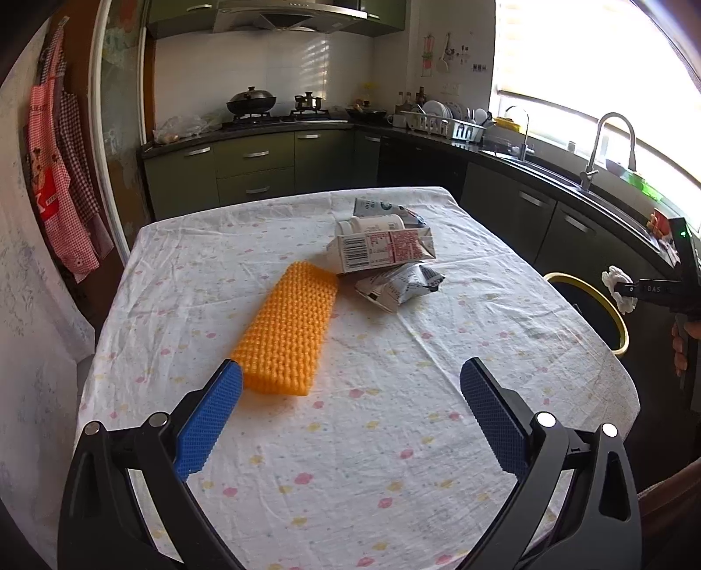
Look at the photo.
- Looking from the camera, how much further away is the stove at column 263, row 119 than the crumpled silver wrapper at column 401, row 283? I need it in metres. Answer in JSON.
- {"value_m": 1.138}
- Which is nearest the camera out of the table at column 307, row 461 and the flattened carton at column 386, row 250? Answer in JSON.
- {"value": "table"}
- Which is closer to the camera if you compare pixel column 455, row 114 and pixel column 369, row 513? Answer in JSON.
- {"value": "pixel column 369, row 513"}
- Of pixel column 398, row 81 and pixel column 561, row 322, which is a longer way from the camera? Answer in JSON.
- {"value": "pixel column 398, row 81"}
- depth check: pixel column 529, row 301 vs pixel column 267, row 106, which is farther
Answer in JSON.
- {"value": "pixel column 267, row 106"}
